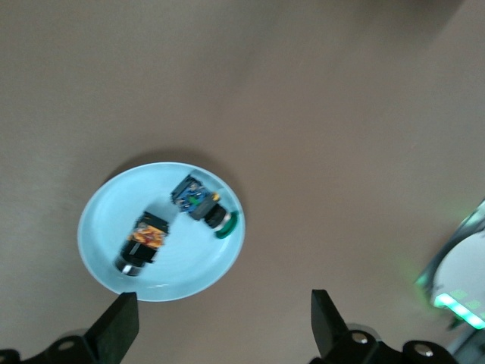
**Question:** Distance between end-effector fingertips and the light blue plate at pixel x=192, y=261?
(1) 23.1 centimeters (2) 13.2 centimeters
**Answer:** 1

